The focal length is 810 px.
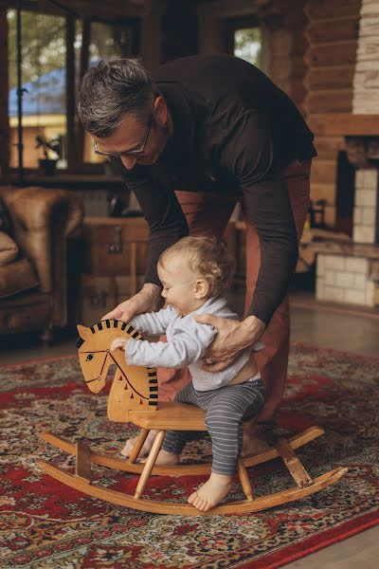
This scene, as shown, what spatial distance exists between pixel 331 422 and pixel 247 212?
37.1 inches

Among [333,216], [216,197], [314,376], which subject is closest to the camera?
[216,197]

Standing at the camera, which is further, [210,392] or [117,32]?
[117,32]

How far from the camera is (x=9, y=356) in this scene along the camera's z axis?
156 inches

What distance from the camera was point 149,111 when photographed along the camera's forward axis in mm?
1827

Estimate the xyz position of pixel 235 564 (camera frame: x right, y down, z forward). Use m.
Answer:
(0.10, 0.61, 1.77)

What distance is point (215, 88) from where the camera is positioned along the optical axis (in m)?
2.00

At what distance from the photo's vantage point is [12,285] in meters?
3.92

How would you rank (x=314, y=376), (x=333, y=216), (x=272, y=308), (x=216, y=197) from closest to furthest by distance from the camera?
1. (x=272, y=308)
2. (x=216, y=197)
3. (x=314, y=376)
4. (x=333, y=216)

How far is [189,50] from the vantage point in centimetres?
782

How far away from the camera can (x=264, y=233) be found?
1.99 meters

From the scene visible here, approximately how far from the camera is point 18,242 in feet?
13.8

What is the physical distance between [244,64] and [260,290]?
627mm

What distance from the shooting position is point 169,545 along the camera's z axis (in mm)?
1856

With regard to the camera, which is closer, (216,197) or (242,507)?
(242,507)

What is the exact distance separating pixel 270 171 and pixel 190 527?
885 millimetres

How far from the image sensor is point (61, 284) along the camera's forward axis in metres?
4.22

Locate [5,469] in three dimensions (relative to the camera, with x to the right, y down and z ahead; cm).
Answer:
(-54, 54, 235)

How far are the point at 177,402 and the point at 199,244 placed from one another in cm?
46

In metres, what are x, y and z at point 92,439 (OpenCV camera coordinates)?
(-0.32, 0.51, 2.65)

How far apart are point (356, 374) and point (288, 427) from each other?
2.98 feet

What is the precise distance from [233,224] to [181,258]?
433cm

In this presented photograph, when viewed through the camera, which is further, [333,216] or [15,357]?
[333,216]
